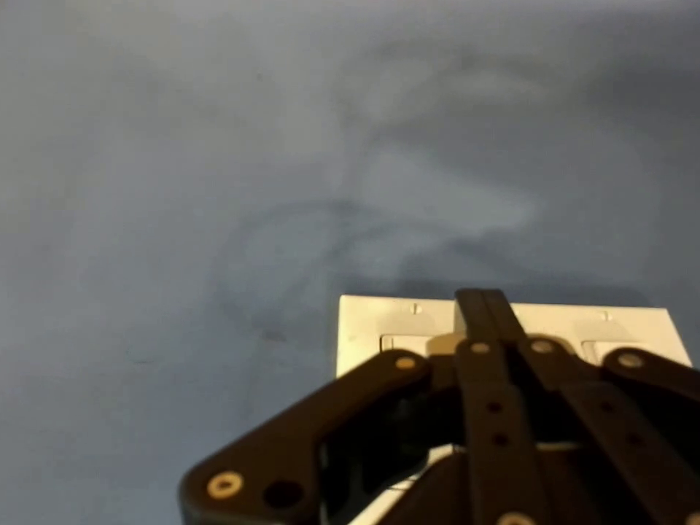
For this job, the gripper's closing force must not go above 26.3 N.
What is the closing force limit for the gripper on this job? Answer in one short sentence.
The closing force limit is 26.3 N.
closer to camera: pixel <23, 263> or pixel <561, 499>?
pixel <561, 499>
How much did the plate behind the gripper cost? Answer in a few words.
Can't tell from the photo.
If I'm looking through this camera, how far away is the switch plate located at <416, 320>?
~23.4 cm
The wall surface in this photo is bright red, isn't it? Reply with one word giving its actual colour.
Blue
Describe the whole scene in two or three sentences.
A dark gripper with visible screws reaches in from the bottom right, covering part of a pale switch plate. The plate is on a plain blue-grey surface with soft, looping shadows across it.
